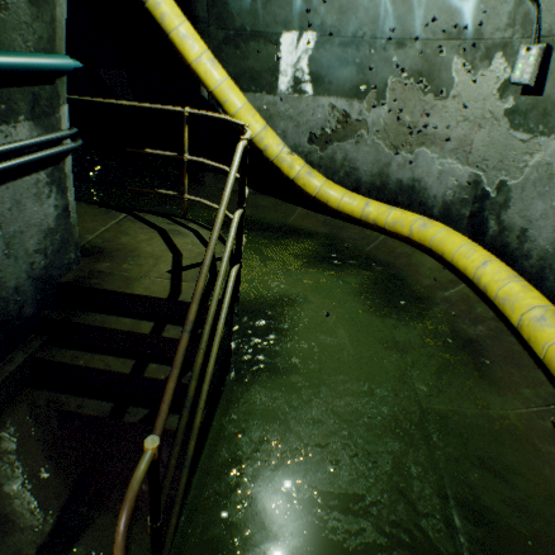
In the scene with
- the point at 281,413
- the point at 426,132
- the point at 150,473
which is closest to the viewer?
the point at 150,473

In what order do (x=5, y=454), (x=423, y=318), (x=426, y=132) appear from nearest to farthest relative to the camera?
(x=5, y=454) < (x=423, y=318) < (x=426, y=132)

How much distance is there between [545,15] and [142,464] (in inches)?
207

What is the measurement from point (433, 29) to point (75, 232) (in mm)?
5158

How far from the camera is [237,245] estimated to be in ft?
10.4

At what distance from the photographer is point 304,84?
6666 mm

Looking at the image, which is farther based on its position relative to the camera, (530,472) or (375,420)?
(375,420)

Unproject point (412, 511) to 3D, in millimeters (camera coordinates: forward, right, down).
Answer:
(2974, 923, 1588)

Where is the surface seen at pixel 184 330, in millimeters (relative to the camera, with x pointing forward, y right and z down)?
(2035, -464, 253)

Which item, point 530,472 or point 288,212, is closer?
point 530,472

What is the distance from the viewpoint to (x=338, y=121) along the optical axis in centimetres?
670

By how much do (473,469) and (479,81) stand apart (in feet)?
14.5

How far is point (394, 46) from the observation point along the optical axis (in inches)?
224

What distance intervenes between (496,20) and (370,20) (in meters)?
1.84

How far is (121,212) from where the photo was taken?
4.74 metres

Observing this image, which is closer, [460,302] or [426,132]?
[460,302]

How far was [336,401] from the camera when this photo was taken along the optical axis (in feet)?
12.5

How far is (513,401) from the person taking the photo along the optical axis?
3.69 meters

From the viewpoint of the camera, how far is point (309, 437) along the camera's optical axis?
3.42m

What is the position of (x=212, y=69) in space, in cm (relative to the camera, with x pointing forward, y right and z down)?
(589, -100, -319)

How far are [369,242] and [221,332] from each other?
4.14 meters

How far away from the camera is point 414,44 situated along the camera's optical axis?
549 cm

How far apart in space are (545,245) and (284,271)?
3.17m
